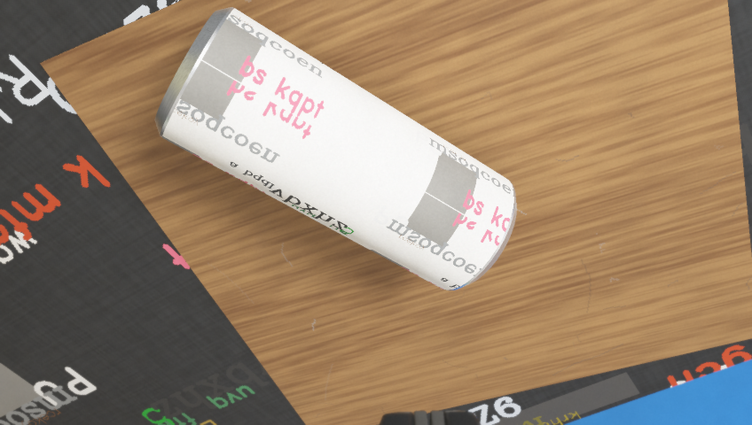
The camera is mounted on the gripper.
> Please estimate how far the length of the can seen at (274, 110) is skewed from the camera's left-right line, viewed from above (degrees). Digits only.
33
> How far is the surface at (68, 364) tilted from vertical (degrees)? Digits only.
90
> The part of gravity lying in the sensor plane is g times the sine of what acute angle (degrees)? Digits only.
34
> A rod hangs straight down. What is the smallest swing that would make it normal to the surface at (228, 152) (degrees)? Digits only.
17
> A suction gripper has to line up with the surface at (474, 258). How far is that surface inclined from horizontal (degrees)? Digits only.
11
